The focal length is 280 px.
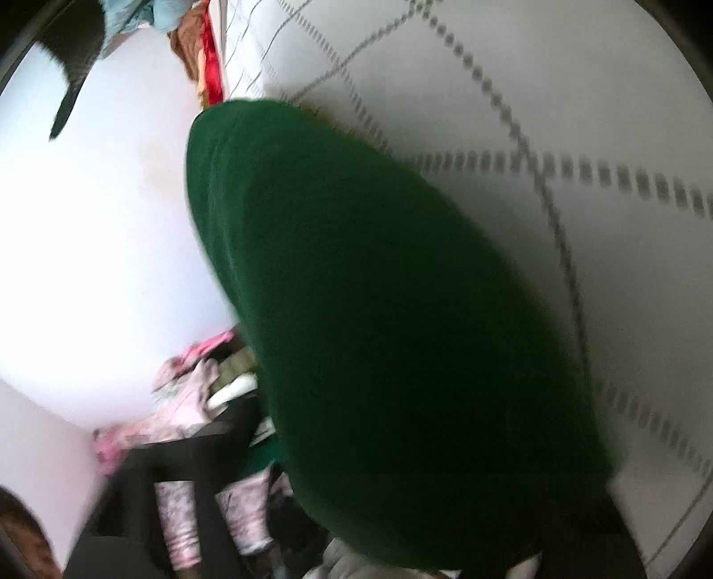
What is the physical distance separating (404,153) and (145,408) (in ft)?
8.07

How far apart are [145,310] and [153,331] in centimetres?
18.3

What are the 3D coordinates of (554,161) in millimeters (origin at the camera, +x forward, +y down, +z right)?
(57, -42, 58)

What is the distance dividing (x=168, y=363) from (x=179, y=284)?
0.67m

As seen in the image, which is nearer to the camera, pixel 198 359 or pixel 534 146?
pixel 534 146

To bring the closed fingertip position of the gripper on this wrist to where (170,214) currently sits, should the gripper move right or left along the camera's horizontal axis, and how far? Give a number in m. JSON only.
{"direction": "left", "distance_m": 0.842}

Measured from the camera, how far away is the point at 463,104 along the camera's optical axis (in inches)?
2.83

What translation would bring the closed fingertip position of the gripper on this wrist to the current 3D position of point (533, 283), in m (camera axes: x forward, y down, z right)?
(-0.047, -0.044, 0.061)

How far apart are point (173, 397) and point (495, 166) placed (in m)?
2.04

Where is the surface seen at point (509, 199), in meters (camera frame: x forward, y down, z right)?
(0.077, -0.036, 0.051)

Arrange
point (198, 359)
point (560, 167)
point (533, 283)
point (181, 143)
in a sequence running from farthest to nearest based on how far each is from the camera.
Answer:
1. point (198, 359)
2. point (181, 143)
3. point (533, 283)
4. point (560, 167)

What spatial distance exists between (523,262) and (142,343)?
1.86 m

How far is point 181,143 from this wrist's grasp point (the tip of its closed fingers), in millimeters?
1160

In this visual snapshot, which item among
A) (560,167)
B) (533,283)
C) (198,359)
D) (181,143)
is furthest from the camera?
(198,359)

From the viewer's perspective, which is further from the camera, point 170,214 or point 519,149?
point 170,214

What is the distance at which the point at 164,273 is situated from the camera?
3.696ft

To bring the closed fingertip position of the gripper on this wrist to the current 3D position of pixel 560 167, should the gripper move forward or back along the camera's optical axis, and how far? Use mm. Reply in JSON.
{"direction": "back", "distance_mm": 73}

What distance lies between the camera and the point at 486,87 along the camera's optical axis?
6.0cm

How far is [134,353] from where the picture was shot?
127.0 centimetres

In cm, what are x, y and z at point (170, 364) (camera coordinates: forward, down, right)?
(148.8, 41.4, -128.2)

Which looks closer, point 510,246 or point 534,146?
point 534,146

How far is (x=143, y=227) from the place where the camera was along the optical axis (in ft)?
2.95

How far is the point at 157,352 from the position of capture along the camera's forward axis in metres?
1.41

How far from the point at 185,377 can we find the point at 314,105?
190.3 cm

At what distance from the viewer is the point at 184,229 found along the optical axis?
1.05 meters

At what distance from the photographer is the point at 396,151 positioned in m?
0.11

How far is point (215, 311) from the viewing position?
1514mm
